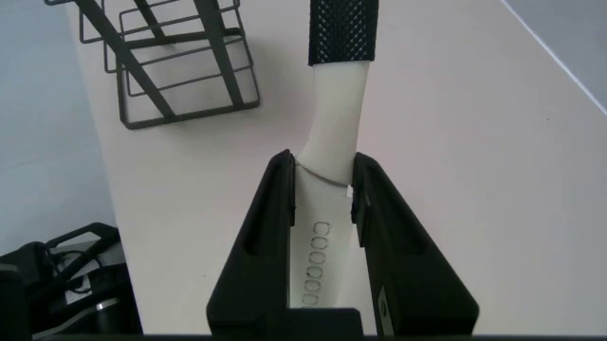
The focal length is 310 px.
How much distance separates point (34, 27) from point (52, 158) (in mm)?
654

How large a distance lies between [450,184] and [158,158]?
282 mm

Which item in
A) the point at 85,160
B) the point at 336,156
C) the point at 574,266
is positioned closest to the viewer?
the point at 336,156

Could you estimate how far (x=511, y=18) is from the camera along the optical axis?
0.373 meters

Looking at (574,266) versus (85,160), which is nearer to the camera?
(574,266)

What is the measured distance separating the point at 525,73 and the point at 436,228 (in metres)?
0.216

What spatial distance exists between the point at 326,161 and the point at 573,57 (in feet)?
1.330

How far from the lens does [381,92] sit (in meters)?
0.330

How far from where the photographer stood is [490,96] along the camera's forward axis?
334 millimetres

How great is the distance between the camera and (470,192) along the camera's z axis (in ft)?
0.973

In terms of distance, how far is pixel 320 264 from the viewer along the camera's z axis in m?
0.135

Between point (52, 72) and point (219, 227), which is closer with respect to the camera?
point (219, 227)

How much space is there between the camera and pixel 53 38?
4.126 feet

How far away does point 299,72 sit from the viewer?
336mm

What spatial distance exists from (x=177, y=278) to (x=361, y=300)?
15.8 cm

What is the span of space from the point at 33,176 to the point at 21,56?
559 millimetres

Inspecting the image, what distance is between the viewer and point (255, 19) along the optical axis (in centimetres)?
35.8

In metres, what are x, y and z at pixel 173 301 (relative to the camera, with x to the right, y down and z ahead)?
(-0.109, 0.111, 0.260)

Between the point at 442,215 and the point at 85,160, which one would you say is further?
the point at 85,160

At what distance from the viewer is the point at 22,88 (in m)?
1.159

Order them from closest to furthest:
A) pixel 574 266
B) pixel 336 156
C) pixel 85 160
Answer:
pixel 336 156, pixel 574 266, pixel 85 160

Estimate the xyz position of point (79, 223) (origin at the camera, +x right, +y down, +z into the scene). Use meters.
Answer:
(-0.696, 0.166, 0.962)

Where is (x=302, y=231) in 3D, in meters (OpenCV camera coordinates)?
(0.000, 0.026, 0.129)
